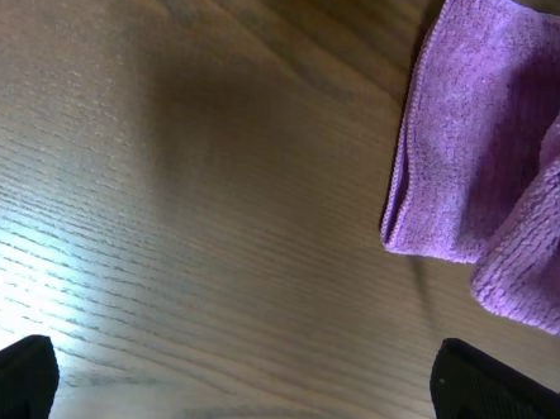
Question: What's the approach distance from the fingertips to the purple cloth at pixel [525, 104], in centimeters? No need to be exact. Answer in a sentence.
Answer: In the gripper's forward direction, the gap from the tips to the purple cloth measures 18 centimetres.

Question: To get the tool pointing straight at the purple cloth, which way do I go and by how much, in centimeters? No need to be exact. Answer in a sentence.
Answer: Lining the jaws up with the purple cloth requires a translation of 17 centimetres right and 2 centimetres up.

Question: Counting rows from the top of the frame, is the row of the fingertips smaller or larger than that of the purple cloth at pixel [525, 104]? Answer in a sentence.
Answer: The row number is larger for the fingertips.

